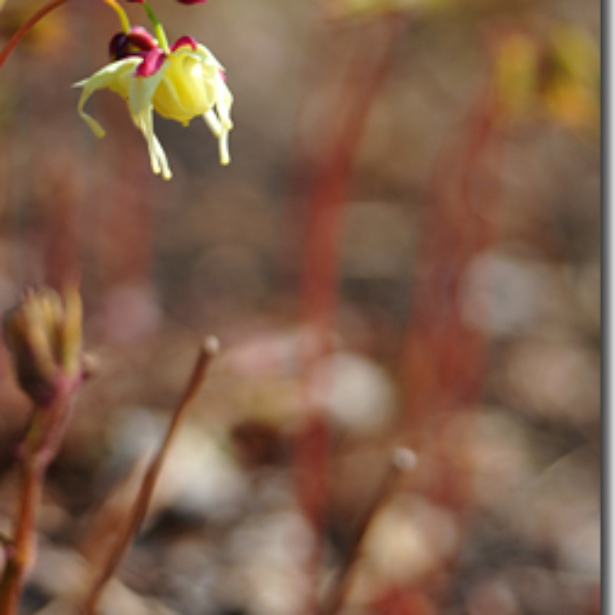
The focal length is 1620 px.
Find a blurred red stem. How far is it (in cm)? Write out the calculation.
Position in the image: (329, 251)
Opposite edges: (314, 567), (392, 18)
Size in pixels = sqrt((392 - 314)^2 + (567 - 18)^2) = 555 px
Physical size: about 15.5 cm
Depth = focal length * physical size / size in pixels = 1620 * 15.5 / 555 = 45.2 cm
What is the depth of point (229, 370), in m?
0.537
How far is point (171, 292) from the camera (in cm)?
60.0
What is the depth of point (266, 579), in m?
0.453
